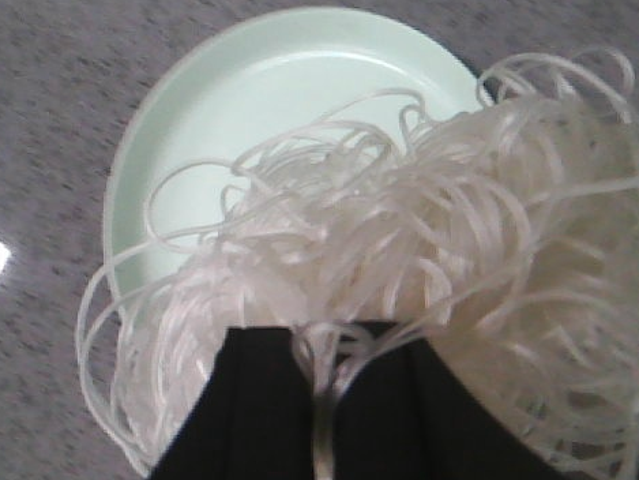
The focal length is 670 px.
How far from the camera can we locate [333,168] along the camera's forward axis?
0.653 feet

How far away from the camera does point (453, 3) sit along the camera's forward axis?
307 millimetres

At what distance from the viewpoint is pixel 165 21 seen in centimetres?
34.6

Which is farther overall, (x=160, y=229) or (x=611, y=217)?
(x=160, y=229)

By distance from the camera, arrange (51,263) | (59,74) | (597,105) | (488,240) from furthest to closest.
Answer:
(59,74)
(51,263)
(597,105)
(488,240)

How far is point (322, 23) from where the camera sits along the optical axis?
304 mm

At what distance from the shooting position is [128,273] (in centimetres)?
29.9

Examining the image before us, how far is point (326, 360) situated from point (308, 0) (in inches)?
10.41

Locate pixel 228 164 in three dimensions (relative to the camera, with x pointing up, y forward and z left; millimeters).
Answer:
(35, 308, 42)

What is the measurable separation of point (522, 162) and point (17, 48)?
1.031 feet

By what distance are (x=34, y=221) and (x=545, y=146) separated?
0.268 m

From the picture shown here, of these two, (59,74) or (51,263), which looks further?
(59,74)

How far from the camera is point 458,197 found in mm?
147

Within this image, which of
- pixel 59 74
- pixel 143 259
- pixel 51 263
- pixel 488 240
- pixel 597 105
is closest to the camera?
pixel 488 240

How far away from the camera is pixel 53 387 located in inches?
12.29

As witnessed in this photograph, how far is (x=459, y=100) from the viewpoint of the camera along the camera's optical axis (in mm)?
284

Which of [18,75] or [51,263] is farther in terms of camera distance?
[18,75]

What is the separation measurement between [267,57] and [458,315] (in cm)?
21.4

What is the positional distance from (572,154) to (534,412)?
60mm

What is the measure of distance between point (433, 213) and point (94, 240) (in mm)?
224

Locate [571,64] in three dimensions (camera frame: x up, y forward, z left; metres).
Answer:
(0.074, 0.284, -0.107)

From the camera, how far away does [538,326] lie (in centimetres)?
14.6

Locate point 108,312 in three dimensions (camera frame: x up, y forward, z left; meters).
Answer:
(-0.031, 0.293, 0.091)
